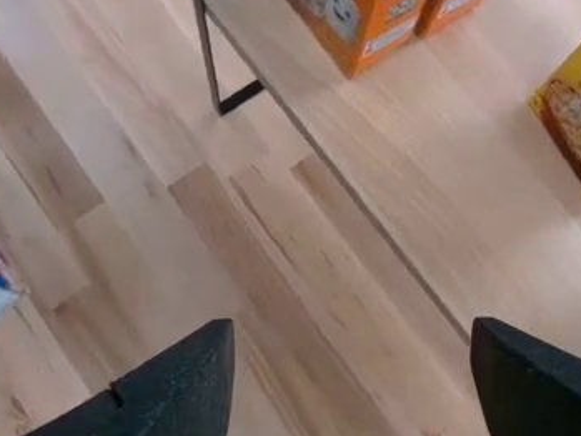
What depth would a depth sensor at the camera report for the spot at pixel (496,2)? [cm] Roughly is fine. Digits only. 32
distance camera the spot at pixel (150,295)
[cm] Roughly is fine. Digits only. 42
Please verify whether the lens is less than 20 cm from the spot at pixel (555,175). No
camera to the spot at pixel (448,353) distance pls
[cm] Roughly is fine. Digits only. 41
